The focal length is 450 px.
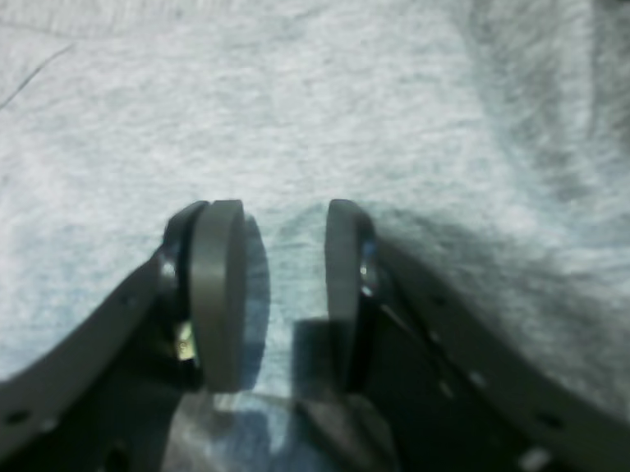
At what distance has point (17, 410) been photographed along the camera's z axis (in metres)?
0.056

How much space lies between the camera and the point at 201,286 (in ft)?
0.279

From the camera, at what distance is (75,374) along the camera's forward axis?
63 millimetres

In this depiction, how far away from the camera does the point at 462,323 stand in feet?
0.242

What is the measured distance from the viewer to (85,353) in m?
0.067

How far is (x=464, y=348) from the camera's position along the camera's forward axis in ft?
0.223

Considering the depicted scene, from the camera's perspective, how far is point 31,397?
0.191 ft
